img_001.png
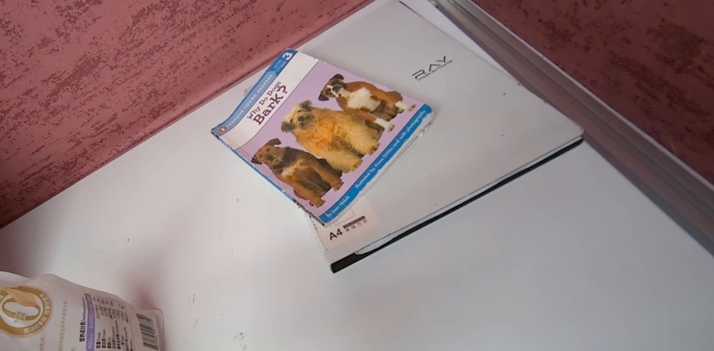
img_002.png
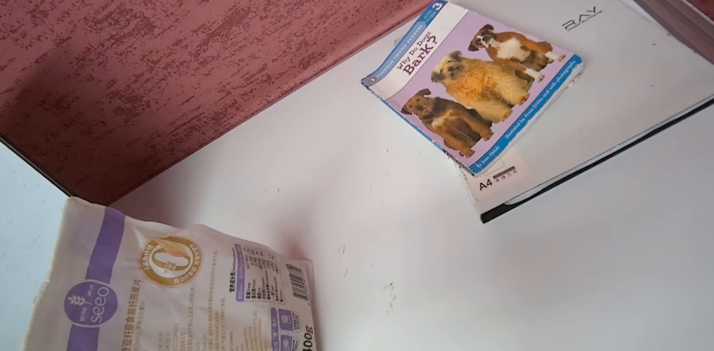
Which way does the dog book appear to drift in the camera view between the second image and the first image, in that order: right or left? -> left
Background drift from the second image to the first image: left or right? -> left
